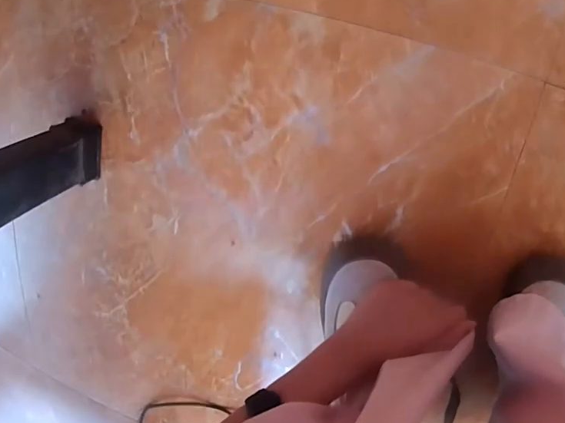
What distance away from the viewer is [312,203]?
0.454 meters

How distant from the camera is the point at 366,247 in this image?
0.451 meters

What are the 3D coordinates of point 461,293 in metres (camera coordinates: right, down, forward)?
(0.173, 0.081, 0.434)

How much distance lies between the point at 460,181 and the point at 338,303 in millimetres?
156

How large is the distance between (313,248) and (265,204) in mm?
64

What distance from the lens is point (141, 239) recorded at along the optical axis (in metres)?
0.535

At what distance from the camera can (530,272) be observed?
0.409 meters

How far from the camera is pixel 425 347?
357 millimetres

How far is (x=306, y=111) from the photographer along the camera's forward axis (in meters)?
0.424

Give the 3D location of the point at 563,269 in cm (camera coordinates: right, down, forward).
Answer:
(26.9, 5.9, 39.9)

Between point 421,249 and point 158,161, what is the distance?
0.936 ft

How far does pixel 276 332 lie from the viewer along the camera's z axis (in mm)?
523

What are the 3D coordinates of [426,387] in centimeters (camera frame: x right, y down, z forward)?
(8.7, 11.4, 27.9)

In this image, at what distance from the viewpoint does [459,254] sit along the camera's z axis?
0.423 m

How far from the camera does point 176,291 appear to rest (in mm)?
548
